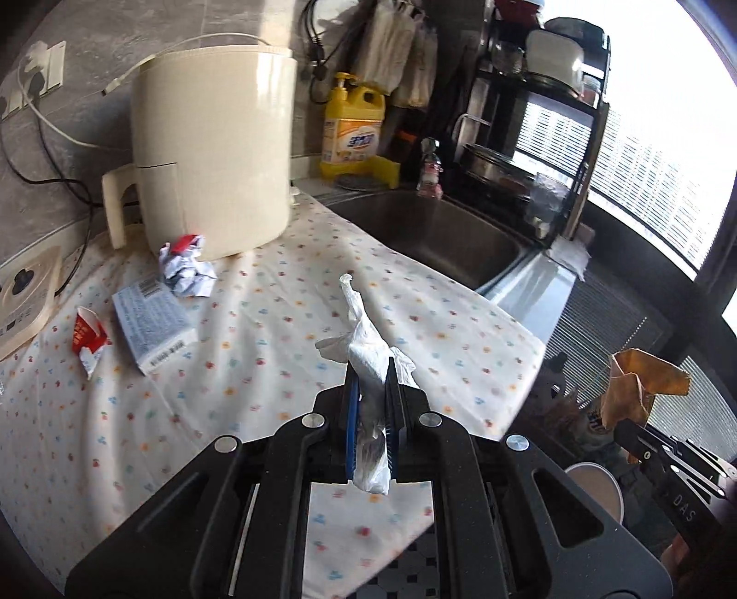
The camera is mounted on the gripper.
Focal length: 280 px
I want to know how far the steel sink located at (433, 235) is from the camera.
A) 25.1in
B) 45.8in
A
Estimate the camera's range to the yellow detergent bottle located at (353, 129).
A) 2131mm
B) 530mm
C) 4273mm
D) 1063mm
B
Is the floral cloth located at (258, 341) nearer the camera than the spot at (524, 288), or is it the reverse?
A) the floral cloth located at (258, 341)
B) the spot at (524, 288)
A
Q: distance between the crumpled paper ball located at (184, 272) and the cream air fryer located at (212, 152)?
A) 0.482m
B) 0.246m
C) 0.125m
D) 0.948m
C
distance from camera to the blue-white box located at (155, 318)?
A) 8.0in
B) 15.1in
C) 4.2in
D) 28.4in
A
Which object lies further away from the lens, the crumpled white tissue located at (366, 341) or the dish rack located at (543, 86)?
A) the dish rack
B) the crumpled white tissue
A
